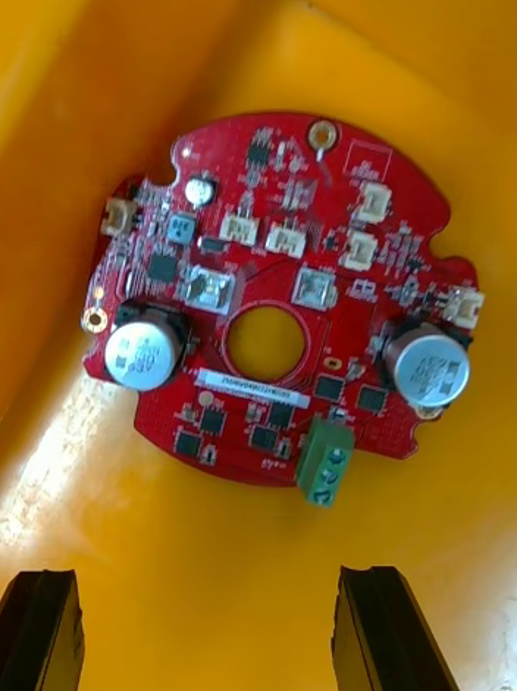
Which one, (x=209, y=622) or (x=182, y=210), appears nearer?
(x=182, y=210)

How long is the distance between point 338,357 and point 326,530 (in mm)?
47

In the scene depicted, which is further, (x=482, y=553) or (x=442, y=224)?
(x=482, y=553)

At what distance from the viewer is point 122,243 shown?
133 millimetres

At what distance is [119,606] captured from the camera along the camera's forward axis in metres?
0.155

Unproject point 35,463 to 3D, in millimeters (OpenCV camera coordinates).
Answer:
(-59, 31, 150)

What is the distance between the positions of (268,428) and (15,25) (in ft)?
0.334

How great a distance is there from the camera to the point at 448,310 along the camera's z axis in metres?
0.134

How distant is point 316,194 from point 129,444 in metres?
0.078

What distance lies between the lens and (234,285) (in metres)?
0.136

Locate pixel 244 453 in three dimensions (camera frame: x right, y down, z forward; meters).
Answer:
(-0.004, 0.027, 0.148)

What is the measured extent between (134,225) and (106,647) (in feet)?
0.368

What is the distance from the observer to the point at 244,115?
0.419 ft

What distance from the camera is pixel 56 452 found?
0.150 meters

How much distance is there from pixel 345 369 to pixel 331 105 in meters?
0.066

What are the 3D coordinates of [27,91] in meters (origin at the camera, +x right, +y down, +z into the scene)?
(-0.036, -0.039, 0.085)

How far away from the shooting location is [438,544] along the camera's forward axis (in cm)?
15.6

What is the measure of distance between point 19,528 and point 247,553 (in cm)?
6.1

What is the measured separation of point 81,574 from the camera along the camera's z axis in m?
0.153

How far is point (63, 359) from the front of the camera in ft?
0.479

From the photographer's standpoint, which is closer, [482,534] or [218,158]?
[218,158]
